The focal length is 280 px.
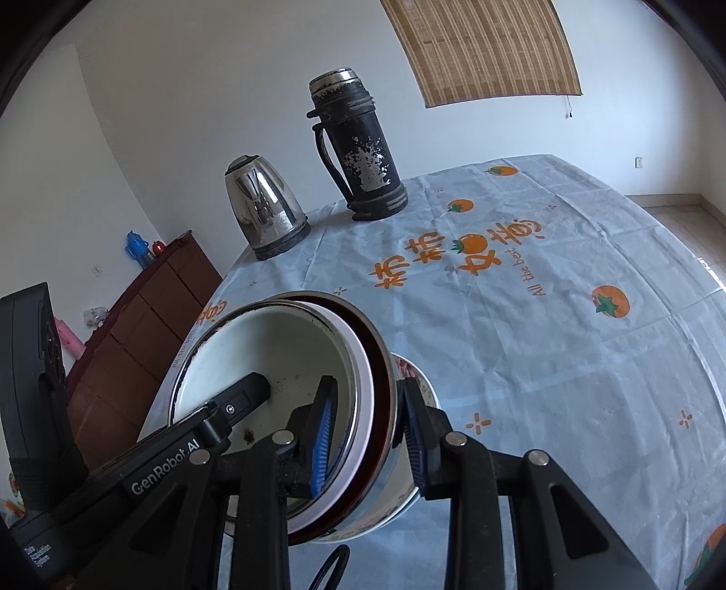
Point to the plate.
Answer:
(424, 379)

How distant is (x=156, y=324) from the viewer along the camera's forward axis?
1669 millimetres

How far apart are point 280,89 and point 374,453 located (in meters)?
2.000

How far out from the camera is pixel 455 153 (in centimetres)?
154.1

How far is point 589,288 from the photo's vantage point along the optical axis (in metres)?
0.253

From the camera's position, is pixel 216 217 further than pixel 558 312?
Yes

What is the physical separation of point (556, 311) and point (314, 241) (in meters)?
0.500

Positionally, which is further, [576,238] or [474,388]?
[576,238]

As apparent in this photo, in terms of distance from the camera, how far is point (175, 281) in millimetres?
1902

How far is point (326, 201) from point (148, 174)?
1731 mm

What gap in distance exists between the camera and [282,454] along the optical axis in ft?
0.235

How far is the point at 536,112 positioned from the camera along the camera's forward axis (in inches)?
48.00

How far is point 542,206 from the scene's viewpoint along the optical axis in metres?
0.406

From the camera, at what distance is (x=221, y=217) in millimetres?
2007

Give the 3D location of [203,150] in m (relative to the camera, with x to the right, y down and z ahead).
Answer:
(-1.233, -1.232, 1.589)

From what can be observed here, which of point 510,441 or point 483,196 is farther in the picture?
point 483,196

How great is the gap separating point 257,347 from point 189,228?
2595mm

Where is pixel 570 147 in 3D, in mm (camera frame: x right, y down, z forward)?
(1447, -1171, 1310)
